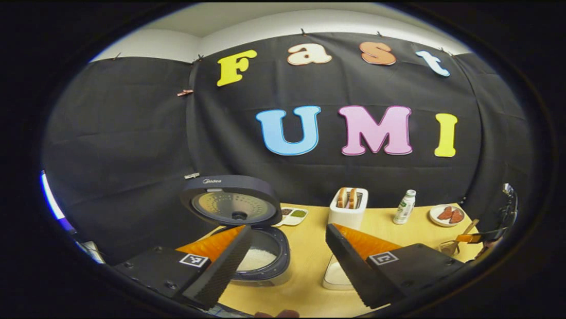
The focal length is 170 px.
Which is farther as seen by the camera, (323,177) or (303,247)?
(323,177)

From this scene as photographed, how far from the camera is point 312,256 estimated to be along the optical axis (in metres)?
0.46

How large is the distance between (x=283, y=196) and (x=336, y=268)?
2.011 feet

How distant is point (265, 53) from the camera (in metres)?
0.72

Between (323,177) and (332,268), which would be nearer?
(332,268)

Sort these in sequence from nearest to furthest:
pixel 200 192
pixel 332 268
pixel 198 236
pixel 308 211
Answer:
pixel 200 192
pixel 332 268
pixel 308 211
pixel 198 236

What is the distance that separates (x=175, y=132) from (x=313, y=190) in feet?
3.20

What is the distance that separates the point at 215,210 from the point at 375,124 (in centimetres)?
75.9

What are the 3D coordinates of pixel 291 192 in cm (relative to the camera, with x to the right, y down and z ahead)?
(4.8, 21.8, 92.2)

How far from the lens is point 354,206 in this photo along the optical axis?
1.746 feet

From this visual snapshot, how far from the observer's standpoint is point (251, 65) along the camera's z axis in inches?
29.80

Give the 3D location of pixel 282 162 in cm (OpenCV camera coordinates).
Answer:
(-0.4, 1.9, 88.3)

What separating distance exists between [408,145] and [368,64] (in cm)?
49.3

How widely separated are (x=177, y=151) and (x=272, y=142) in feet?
2.17

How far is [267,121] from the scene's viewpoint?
0.83m

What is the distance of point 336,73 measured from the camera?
666mm

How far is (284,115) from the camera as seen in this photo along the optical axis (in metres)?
0.80

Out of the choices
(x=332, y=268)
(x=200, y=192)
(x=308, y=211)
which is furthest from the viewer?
(x=308, y=211)

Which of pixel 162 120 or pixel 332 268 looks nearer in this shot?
pixel 332 268

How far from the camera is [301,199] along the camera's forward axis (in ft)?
3.00

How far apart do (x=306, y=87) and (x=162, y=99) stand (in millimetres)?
893

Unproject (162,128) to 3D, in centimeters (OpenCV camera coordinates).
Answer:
(-76.9, -22.9, 82.0)

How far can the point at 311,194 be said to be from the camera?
885mm
